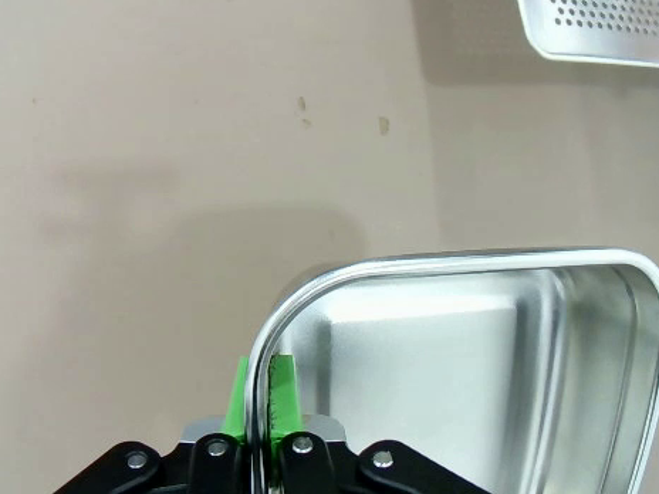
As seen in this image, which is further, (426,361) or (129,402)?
(129,402)

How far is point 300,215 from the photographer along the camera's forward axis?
347 millimetres

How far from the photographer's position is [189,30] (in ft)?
1.069

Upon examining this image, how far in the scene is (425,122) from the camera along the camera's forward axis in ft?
1.166

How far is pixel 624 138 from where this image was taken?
0.384m

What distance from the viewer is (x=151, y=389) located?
1.111 feet

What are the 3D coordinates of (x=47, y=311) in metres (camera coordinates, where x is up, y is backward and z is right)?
(-0.045, -0.324, -0.198)

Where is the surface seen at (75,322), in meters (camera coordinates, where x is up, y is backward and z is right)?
(-0.053, -0.327, -0.176)

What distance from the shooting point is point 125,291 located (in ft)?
1.088

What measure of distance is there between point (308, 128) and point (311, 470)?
0.275m

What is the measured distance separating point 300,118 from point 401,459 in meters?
0.274

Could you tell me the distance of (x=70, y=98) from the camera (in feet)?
1.038

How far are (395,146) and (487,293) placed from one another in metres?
0.166

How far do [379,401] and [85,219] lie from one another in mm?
234

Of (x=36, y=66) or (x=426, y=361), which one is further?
(x=36, y=66)

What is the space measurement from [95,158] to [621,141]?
0.411 metres

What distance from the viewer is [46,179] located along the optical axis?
318 mm

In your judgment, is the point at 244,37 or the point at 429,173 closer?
the point at 244,37

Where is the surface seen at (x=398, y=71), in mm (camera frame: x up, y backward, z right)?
(124, -350, 50)

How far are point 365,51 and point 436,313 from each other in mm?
213

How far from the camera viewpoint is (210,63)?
33.0 cm
